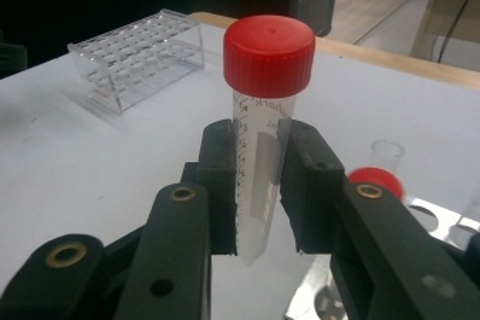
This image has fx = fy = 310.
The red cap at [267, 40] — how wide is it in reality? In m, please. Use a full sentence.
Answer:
For the red cap at [267, 40], the width is 0.019 meters.
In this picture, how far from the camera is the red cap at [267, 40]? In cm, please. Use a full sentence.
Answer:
Measured from the camera, the red cap at [267, 40] is 6.3 centimeters away.
